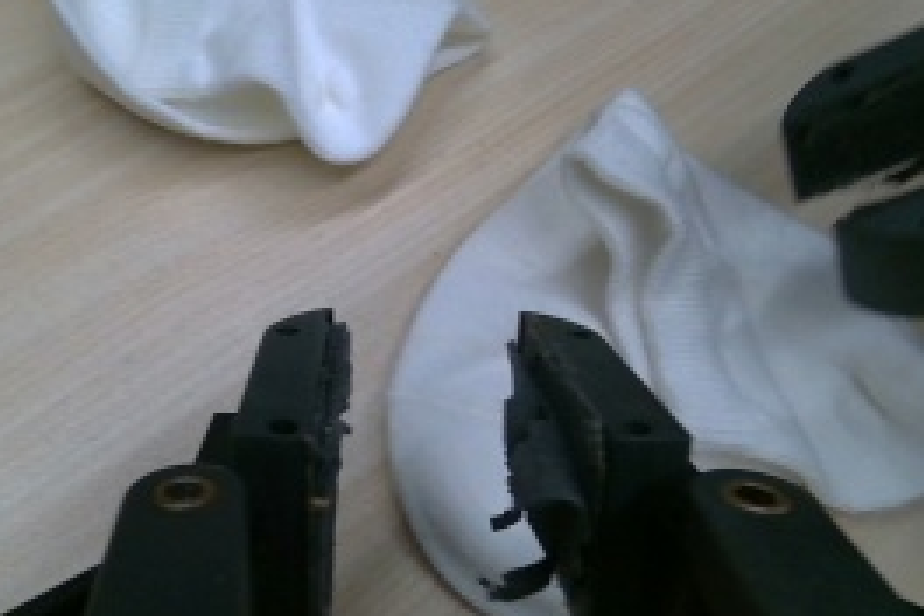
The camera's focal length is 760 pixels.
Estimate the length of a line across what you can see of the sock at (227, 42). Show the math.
Physical span ≈ 10.0 cm
Endpoints: (68, 42), (484, 42)
Apparent span = 484 - 68 = 416 px
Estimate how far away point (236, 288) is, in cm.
15.2
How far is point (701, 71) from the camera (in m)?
0.205
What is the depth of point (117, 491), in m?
0.130
